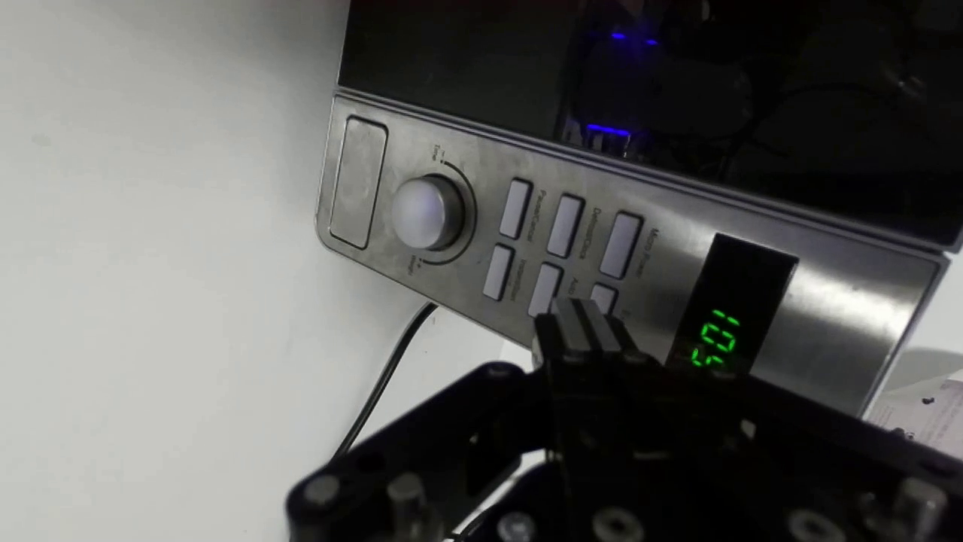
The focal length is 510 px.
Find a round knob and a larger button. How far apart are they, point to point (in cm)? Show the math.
Round knob: pixel (426, 205), depth ≈ 20.9 cm
Larger button: pixel (627, 224), depth ≈ 17.7 cm
Offset across the image ≈ 7.3 cm
Depth offset = 20.9 - 17.7 = 3.2 cm
Total distance = sqrt(offset across the image^2 + depth offset^2) = sqrt(7.3^2 + 3.2^2) = 8.0 cm
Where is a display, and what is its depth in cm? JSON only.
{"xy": [747, 272], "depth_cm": 16.0}
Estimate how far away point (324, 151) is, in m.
0.254
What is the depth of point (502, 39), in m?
0.195
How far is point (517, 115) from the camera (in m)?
0.195
